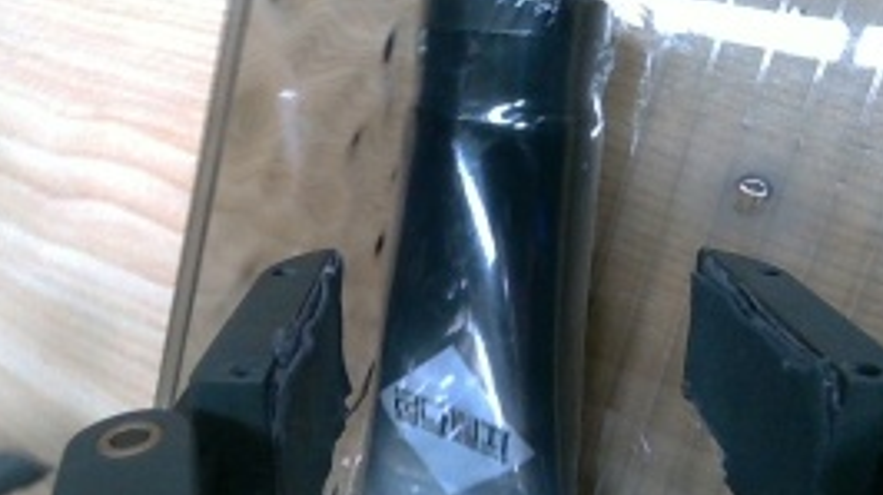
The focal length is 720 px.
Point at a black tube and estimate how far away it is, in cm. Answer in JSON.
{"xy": [492, 330], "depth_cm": 14.7}
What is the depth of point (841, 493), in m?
0.07
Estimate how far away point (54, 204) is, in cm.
23.9
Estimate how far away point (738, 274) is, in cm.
9.2
